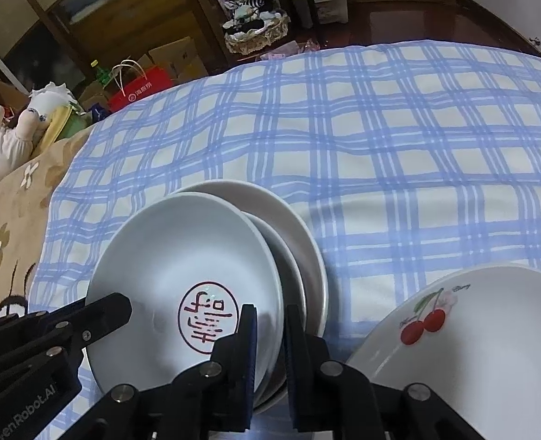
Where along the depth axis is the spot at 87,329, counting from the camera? 11.1 centimetres
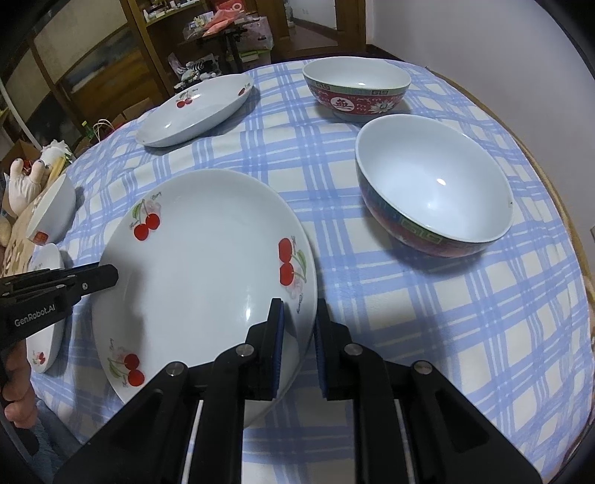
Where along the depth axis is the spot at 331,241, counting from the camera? 15.1 centimetres
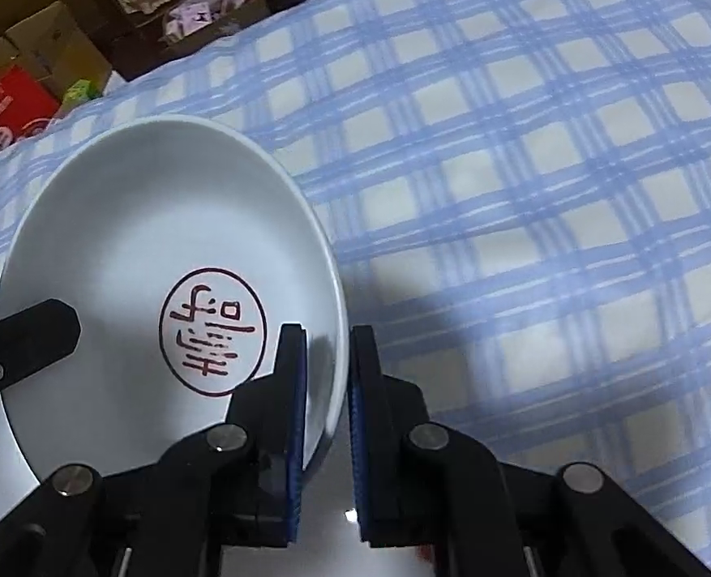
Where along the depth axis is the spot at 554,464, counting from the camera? 20.9 centimetres
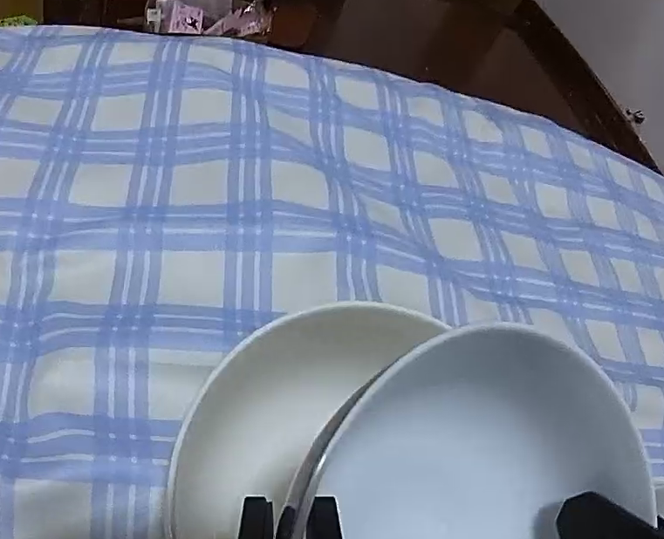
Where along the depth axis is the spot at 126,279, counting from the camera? 22.6 centimetres
